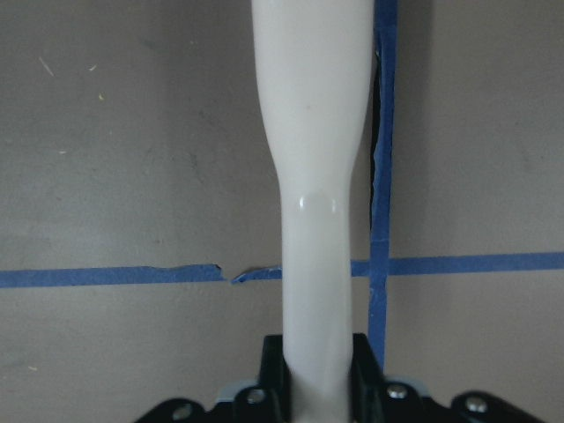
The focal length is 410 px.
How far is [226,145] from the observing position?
0.650 ft

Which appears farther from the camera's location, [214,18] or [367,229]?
[367,229]

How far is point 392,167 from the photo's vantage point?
0.660ft

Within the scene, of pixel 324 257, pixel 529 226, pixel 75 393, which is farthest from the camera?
pixel 75 393

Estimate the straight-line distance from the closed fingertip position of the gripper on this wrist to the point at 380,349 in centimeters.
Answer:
8.5

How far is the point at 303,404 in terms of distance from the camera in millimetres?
134

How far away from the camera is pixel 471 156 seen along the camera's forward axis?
20.0cm

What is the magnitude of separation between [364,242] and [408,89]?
0.08m

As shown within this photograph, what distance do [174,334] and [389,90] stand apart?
17.1 cm

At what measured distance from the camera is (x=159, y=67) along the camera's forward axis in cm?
18.8

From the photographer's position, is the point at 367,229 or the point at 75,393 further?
the point at 75,393

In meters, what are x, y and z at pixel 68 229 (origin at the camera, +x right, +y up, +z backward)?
(-0.111, -0.009, -0.210)

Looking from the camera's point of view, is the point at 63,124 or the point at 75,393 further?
the point at 75,393

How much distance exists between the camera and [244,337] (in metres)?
0.23

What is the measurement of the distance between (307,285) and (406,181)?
9.2 centimetres

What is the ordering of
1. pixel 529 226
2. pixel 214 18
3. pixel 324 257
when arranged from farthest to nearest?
1. pixel 529 226
2. pixel 214 18
3. pixel 324 257

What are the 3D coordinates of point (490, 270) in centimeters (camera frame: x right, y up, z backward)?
(11.0, -3.1, -21.7)

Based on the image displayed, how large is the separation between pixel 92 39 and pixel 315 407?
0.588 feet

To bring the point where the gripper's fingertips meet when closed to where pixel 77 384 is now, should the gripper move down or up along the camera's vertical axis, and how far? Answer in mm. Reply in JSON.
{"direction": "down", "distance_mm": 43}

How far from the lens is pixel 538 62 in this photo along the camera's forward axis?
0.19 metres

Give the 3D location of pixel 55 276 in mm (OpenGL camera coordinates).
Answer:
(-121, -34, -218)

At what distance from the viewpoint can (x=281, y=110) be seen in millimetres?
140

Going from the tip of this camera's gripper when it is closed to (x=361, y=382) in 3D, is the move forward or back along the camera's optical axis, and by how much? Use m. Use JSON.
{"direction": "back", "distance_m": 0.034}

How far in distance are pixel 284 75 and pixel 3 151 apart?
151 mm

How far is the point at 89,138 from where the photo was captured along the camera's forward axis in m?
0.20

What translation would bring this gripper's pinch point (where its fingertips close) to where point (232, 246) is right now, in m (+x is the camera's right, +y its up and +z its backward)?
(-0.039, 0.040, -0.053)
